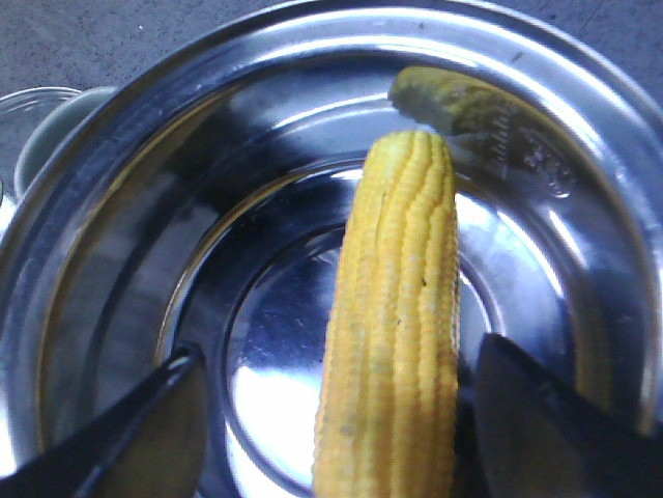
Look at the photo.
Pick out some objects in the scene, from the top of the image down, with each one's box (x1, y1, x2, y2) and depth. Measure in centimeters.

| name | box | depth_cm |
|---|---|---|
| stainless steel bowl | [0, 0, 663, 497] | 23.1 |
| yellow corn cob | [313, 132, 458, 498] | 14.4 |

